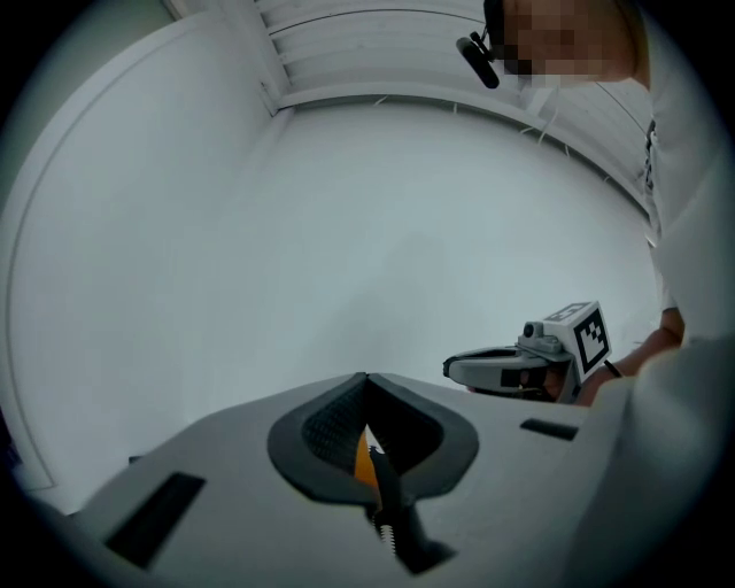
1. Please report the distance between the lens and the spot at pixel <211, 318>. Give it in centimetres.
78.6 cm
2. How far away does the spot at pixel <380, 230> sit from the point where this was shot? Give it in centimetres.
78.4 cm
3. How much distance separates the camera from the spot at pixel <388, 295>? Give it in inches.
28.5 in
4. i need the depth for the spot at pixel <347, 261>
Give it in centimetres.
77.1 cm
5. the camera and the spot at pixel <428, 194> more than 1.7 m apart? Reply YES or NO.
NO
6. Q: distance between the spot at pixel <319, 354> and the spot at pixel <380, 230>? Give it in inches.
24.6 in
